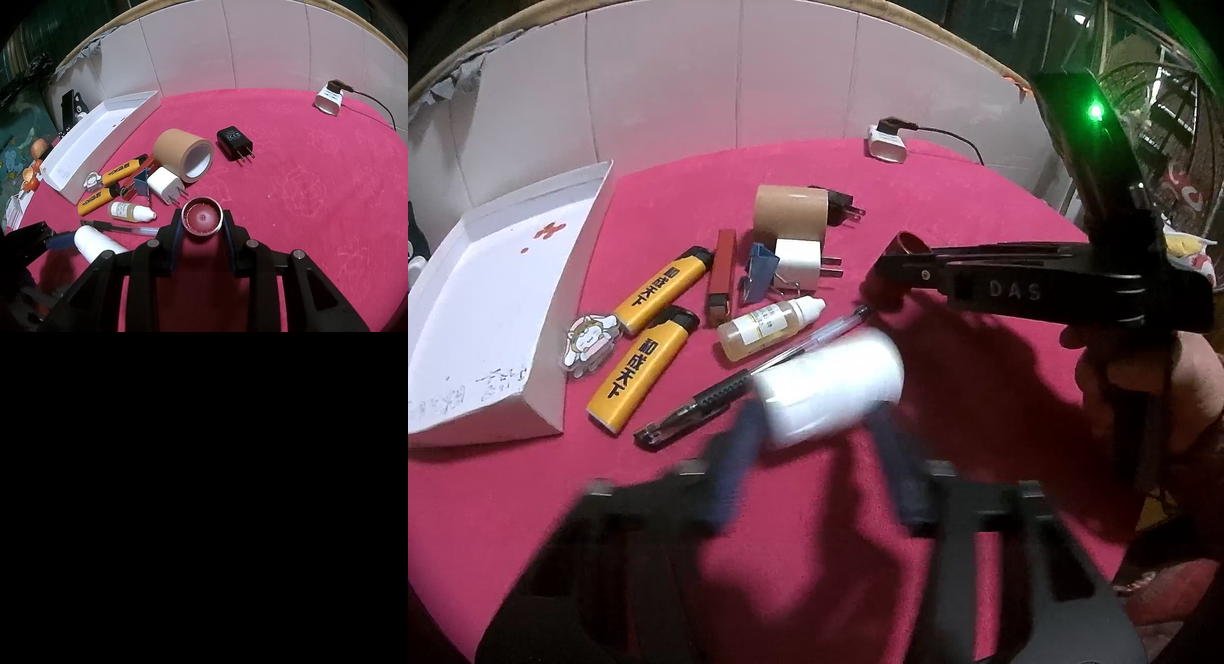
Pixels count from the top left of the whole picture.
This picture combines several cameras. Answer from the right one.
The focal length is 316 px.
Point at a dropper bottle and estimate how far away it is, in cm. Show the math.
Position in the image: (766, 327)
Edges: (764, 307), (781, 341)
Apparent size = sqrt((781 - 764)^2 + (341 - 307)^2) = 38 px
Physical size: about 2.0 cm
Depth = focal length * physical size / apparent size = 316 * 2.0 / 38 = 16.6 cm
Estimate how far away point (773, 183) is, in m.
0.31
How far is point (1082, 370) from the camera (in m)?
0.11
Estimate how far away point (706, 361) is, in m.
0.16
